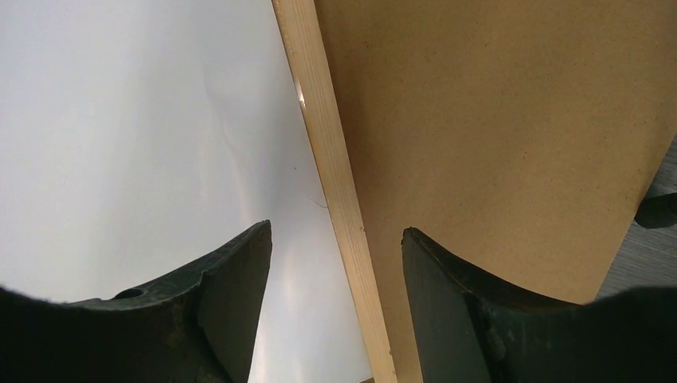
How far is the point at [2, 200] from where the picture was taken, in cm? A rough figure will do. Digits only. 19
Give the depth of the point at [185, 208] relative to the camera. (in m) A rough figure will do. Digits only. 0.20
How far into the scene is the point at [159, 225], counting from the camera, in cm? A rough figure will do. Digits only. 20
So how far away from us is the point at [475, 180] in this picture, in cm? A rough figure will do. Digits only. 20
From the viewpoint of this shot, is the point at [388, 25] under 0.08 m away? no
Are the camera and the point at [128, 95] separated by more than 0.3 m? no
